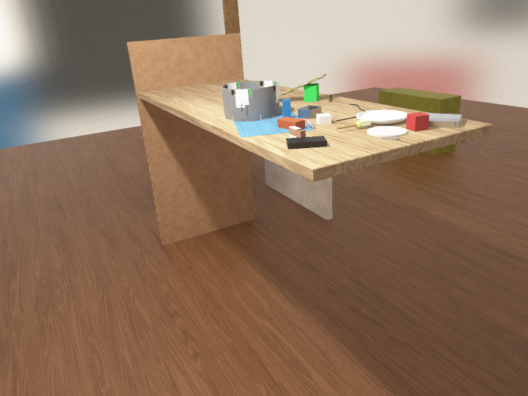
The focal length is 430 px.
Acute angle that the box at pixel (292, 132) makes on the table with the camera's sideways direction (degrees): 64°
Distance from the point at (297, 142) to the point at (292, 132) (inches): 3.7 inches
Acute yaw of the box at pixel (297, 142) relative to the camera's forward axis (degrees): 89°
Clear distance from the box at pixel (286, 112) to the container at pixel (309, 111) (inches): 0.9 inches
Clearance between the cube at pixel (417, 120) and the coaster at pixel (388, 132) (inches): 0.5 inches
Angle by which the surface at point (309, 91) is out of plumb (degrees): 0°
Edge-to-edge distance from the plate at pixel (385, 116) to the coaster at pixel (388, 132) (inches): 0.7 inches
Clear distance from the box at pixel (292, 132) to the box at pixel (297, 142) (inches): 0.4 inches
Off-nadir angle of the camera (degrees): 67°
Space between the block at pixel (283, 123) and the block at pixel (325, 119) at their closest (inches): 2.2 inches
